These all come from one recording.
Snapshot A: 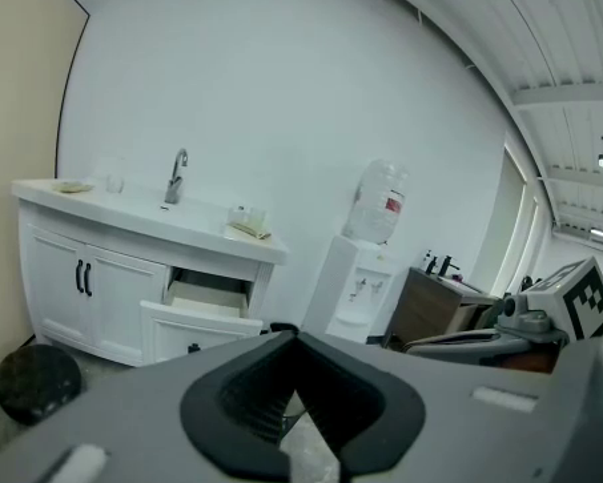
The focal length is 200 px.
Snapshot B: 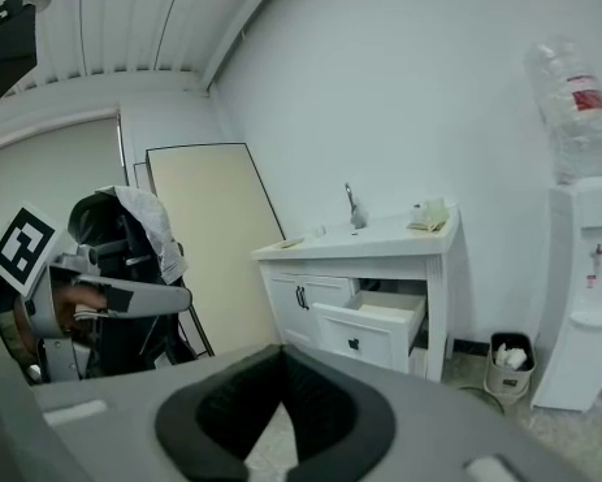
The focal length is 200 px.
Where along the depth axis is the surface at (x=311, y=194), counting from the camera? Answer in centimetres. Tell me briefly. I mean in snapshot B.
Estimated at 136.0 centimeters.
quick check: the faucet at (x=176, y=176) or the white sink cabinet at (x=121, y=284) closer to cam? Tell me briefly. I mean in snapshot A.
It's the white sink cabinet.
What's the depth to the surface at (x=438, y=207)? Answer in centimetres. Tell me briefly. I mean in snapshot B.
73.6 centimeters, roughly.
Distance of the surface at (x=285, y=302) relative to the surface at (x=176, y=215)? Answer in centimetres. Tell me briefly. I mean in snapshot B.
Straight line: 95.0 centimeters.
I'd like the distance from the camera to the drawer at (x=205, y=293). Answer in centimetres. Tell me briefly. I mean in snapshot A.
Estimated at 64.2 centimeters.
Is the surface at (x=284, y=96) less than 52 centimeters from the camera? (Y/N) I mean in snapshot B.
N
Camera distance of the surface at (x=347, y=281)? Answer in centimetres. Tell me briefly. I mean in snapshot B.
Around 75.5 centimeters.
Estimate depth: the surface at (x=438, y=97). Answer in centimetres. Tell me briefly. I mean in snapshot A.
Its depth is about 119.2 centimeters.
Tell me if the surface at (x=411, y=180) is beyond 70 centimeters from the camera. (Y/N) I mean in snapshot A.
Y
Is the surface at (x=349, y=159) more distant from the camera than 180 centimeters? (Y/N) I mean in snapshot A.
N
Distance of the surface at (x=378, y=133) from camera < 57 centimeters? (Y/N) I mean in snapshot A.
N
